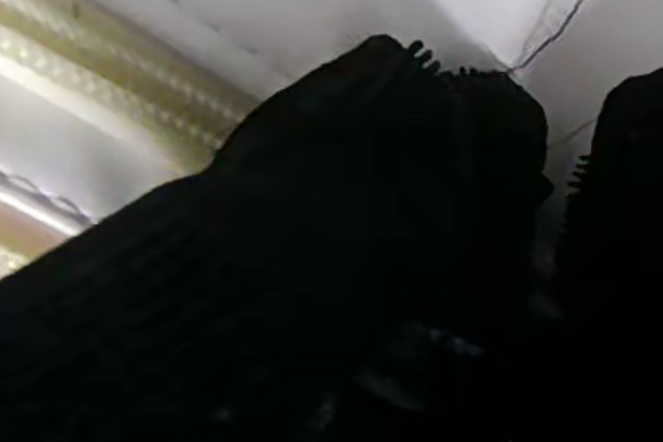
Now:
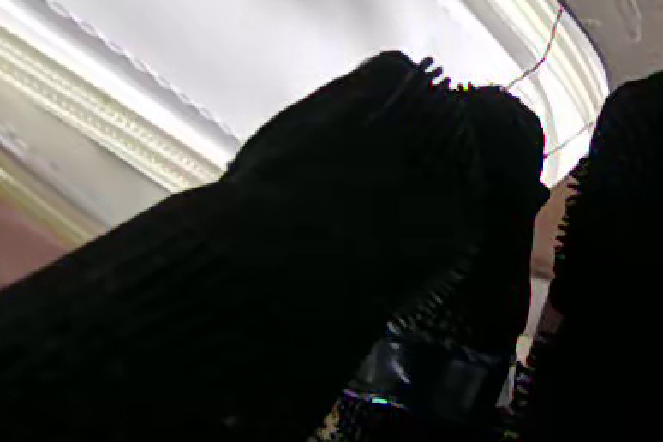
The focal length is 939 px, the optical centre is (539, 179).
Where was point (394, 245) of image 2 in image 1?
on the gripper
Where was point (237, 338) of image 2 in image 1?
on the gripper
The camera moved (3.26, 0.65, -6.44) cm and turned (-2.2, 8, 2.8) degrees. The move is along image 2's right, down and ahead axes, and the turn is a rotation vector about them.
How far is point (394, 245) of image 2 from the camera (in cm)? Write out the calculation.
In image 1: it moves with the camera, so can't triangulate
Depth ≈ 8.2 cm
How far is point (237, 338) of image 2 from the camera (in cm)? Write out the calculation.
In image 1: it moves with the camera, so can't triangulate
Depth ≈ 7.0 cm
